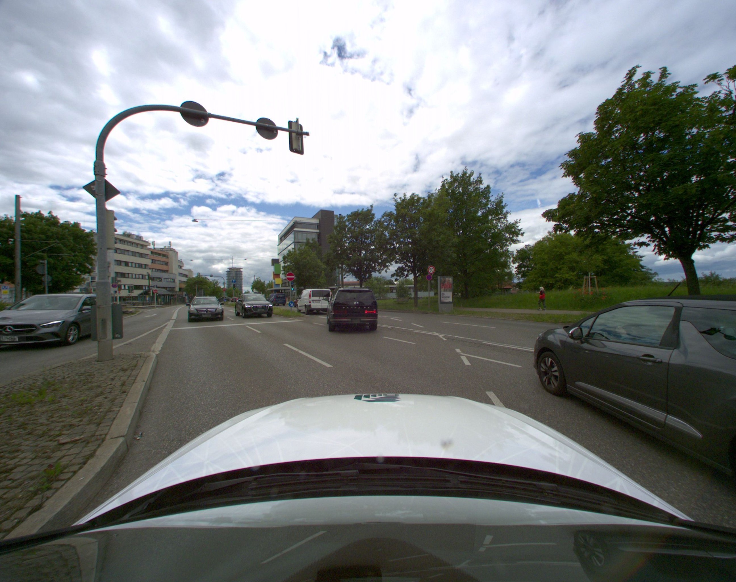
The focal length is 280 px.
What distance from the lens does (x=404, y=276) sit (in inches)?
980

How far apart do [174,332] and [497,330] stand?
42.1ft

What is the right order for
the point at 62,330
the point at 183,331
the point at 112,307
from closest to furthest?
the point at 112,307 → the point at 62,330 → the point at 183,331

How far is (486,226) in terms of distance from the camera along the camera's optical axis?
958 inches

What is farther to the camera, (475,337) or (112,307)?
(475,337)

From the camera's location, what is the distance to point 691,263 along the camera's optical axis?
10.5 meters

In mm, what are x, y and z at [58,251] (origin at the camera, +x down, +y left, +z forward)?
(-3809, 32215, 28175)

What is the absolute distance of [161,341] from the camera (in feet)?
29.3

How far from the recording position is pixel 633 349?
277 cm

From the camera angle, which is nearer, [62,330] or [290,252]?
[62,330]

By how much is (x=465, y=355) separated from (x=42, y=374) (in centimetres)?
802

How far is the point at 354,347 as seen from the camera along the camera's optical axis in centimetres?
740

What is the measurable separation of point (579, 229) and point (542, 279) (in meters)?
39.1

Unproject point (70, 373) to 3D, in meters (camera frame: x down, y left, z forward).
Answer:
(1.41, 5.12, 4.67)

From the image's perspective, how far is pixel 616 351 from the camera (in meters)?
2.91

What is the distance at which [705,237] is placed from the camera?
9.92 m

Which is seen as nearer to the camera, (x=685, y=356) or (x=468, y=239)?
(x=685, y=356)

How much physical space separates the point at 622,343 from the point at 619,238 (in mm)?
14288

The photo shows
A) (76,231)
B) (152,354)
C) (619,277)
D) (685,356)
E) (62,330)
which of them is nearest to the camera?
(685,356)

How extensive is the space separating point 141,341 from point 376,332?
25.5 feet

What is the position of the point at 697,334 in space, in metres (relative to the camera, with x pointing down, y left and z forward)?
(0.37, -2.66, 2.26)

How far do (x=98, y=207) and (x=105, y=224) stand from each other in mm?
380

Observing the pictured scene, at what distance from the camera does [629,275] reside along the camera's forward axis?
43.9 m
